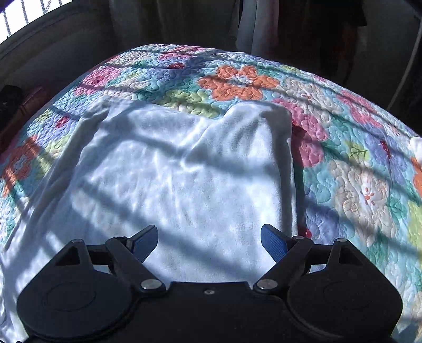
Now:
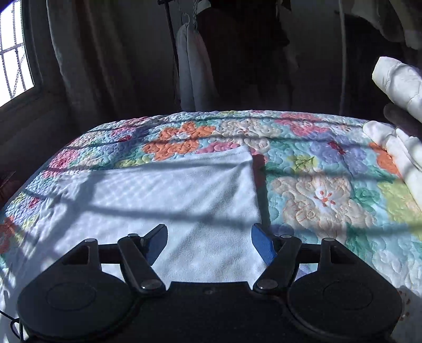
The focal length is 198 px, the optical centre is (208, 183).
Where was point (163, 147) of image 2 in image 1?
[222, 86]
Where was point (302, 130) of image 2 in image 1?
[360, 117]
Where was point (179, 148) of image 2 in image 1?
[240, 92]
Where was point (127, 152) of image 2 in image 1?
[180, 81]
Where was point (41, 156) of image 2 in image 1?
[72, 70]
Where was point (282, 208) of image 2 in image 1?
[335, 192]
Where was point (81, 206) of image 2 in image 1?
[123, 134]
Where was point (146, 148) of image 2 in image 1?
[202, 83]
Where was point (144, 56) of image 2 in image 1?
out of view
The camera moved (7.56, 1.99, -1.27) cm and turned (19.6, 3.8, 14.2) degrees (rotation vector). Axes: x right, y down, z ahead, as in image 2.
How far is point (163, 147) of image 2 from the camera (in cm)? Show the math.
Match in image 1: (222, 86)
Lens distortion: too large to triangulate
Depth by eye: about 47.9 cm
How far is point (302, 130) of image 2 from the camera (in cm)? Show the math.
Match in image 1: (360, 117)
Lens distortion: too large to triangulate
Depth by eye: about 44.0 cm
